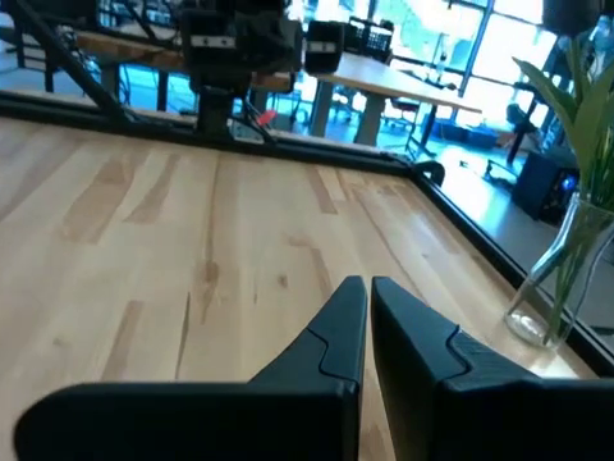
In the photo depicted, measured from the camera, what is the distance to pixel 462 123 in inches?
190.69

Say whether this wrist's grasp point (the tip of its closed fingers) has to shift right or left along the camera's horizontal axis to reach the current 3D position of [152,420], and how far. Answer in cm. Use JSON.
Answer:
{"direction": "left", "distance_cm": 3.1}

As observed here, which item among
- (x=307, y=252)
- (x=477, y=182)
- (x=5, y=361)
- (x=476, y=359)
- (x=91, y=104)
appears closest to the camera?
(x=476, y=359)

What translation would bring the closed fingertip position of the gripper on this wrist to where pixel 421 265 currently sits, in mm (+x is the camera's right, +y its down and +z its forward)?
(116, 24, 371)

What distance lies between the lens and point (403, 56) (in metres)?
4.49

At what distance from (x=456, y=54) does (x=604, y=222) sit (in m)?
4.84

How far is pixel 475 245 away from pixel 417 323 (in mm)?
524

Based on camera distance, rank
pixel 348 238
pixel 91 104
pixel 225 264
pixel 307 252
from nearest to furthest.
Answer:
pixel 225 264 → pixel 307 252 → pixel 348 238 → pixel 91 104

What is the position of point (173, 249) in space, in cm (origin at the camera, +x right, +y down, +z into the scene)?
(-12.8, 1.8, 41.3)

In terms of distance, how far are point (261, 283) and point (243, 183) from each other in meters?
0.24

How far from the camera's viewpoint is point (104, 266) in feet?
1.21

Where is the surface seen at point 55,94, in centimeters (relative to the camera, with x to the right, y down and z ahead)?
(-42.5, -23.1, 73.0)

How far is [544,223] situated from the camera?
316.0 cm

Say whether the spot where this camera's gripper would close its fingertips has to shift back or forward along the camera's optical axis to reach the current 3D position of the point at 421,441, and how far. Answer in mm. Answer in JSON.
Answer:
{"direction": "back", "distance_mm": 42}

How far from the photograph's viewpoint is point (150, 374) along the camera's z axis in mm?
277

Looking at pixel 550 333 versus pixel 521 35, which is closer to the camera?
pixel 550 333

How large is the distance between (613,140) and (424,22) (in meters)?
4.74

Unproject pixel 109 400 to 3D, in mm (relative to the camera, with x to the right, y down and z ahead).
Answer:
(-16, 14, 35)

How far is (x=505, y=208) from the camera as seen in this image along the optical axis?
330.3 cm

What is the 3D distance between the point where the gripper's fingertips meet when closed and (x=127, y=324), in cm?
25.8

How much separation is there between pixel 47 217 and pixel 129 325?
0.18 metres

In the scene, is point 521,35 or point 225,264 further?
point 521,35

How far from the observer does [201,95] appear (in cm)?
66.8

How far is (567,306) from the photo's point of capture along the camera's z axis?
363mm

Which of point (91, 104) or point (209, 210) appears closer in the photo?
point (209, 210)

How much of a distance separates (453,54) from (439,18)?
0.41 metres

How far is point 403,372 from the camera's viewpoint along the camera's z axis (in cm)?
7.4
